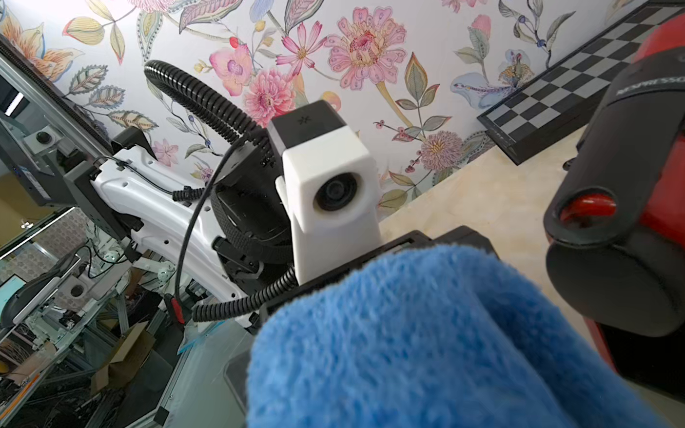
The camera sees the spot at <144, 96> at a depth of 666 mm.
In camera coordinates, the spot at <78, 54> has a depth of 631 mm.
For the spot at <56, 15> versus the spot at <672, 94>, the deeper object is the spot at <56, 15>.
Of the spot at <333, 151> and the spot at <68, 30>, the shallower in depth is the spot at <333, 151>.
